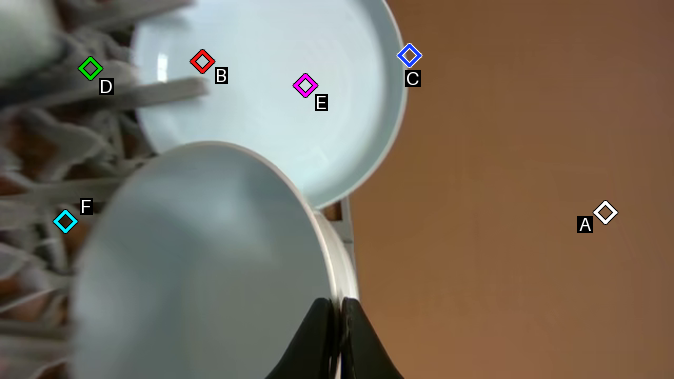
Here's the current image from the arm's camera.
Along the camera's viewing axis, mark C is 420 millimeters out.
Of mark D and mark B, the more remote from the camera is mark B.
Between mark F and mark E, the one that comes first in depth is mark F.
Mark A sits 395 millimeters from the camera.
